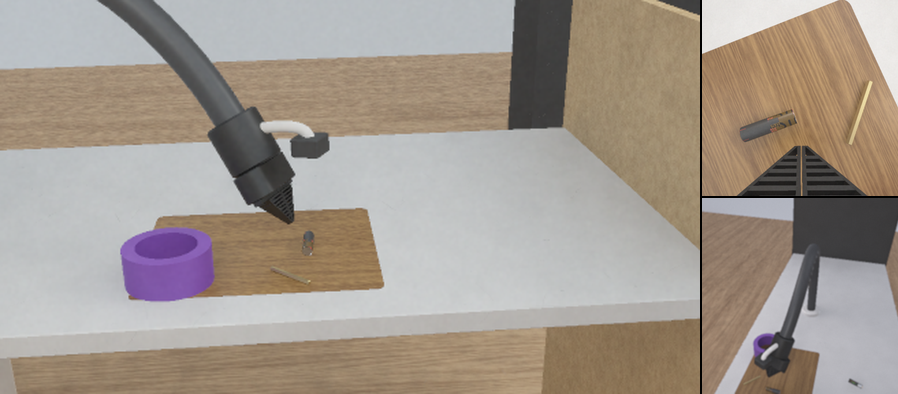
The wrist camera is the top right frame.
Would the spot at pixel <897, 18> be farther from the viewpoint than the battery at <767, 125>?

yes

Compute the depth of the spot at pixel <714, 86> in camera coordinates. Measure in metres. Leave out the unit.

0.136

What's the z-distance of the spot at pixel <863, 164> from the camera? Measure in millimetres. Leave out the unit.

138

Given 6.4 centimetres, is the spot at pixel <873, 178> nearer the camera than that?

no

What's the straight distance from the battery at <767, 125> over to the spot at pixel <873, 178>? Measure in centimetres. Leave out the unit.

11.5

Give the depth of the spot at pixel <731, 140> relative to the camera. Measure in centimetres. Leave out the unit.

13.4

